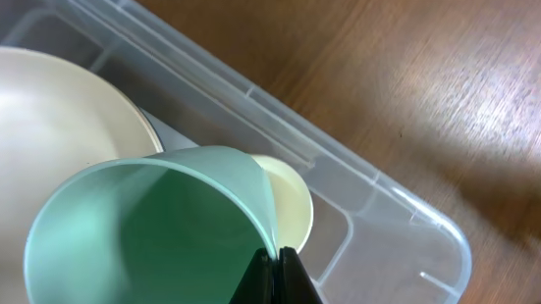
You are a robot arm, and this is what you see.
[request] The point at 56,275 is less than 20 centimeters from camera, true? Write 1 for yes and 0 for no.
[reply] 1
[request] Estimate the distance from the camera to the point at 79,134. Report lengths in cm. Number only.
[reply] 25
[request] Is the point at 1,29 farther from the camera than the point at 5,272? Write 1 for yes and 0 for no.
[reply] 1
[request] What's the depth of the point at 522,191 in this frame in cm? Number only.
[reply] 32
